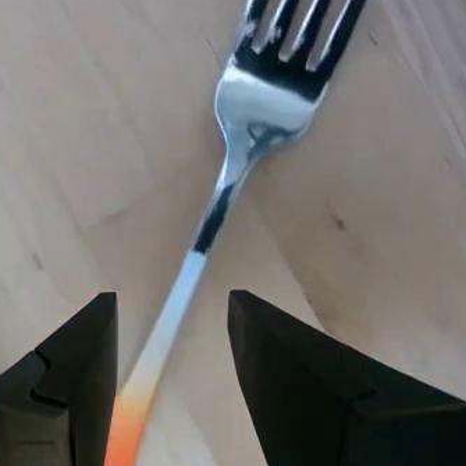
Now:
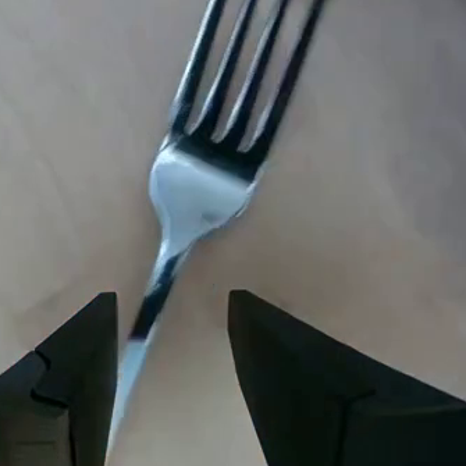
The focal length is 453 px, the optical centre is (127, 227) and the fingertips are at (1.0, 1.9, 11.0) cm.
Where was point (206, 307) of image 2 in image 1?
[264, 224]
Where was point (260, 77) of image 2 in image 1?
out of view
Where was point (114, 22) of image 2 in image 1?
out of view
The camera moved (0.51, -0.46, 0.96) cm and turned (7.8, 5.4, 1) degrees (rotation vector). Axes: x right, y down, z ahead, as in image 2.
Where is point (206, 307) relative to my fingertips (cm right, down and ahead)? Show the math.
Same point in image 1: (264, 224)
Lens distortion: small
Without the rotation = (264, 224) rotated by (-7.8, -5.4, -1) degrees = (220, 283)
Disparity in y = 283 − 307 = -24 px
Pixels from centre = 283 − 227 = 56 px
Depth = (focal length × move down − pixels from centre × move ahead) ÷ disparity = (453 × (-0.46) − 56 × 0.96) ÷ (-24) = (-208.38 − 53.76) ÷ (-24) = -262.14 ÷ (-24) = 10.9 cm
Right of the camera = (x − centre x) × depth ÷ focal length = (206 − 127) × 10.9 ÷ 453 = 1.9 cm
Down from the camera = (y − centre y) × depth ÷ focal length = (307 − 227) × 10.9 ÷ 453 = 1.9 cm
Offset = (right, down, depth) − fingertips = (1.9, 1.9, 10.9) − (1.0, 1.9, 11.0) = (0.9, 0.0, -0.1) cm
Between the fingers? yes
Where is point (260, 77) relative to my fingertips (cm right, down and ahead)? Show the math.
Same point in image 1: out of view, so can't triangulate
Depth by eye ≈ 10.2 cm
Right of the camera = (x − centre x) × depth ÷ focal length = (260 − 127) × 10.2 ÷ 453 = 3.0 cm
Down from the camera = (y − centre y) × depth ÷ focal length = (77 − 227) × 10.2 ÷ 453 = -3.4 cm
Offset = (right, down, depth) − fingertips = (3.0, -3.4, 10.2) − (1.0, 1.9, 11.0) = (2.0, -5.3, -0.8) cm
Between the fingers? no
